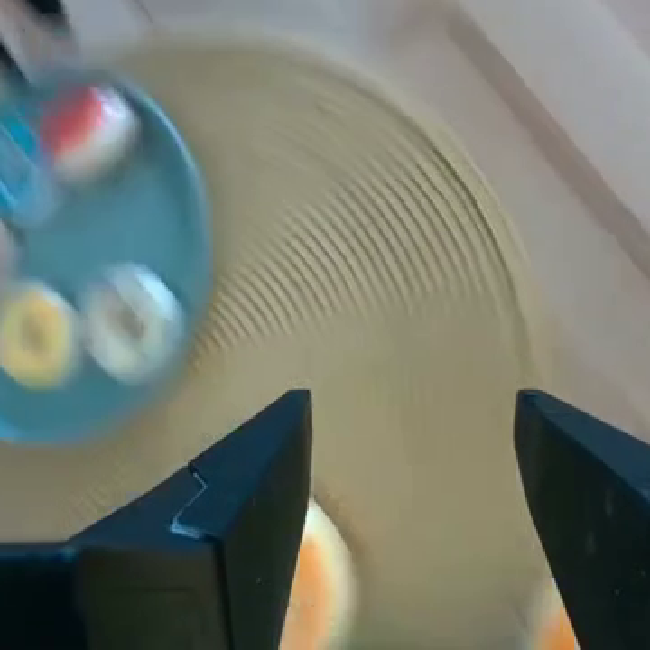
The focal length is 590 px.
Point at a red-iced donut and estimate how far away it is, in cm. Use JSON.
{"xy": [89, 127], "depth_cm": 28.5}
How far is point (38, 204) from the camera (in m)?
0.30
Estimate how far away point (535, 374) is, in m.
0.24
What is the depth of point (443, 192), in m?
0.26
